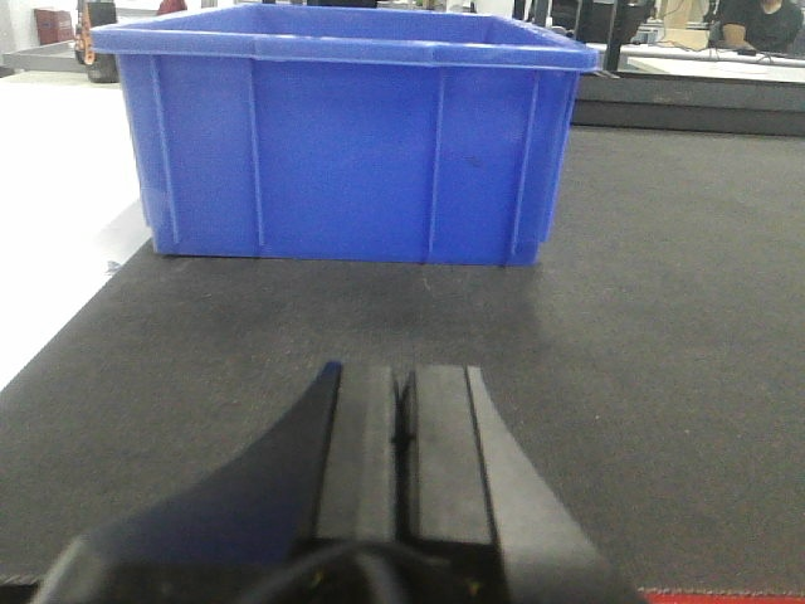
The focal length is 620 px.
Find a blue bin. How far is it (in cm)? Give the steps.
Position in the image: (299, 131)
Opposite edges: (130, 126), (565, 140)
Span in pixels = √((565 − 130)² + (140 − 126)²) = 435 px
Real span ≈ 31.9 cm
Depth = focal length × real span / span in pixels = 620 × 31.9 / 435 = 45.5 cm
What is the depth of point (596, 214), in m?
0.649
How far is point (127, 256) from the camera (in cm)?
50.5
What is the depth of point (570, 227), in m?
0.611
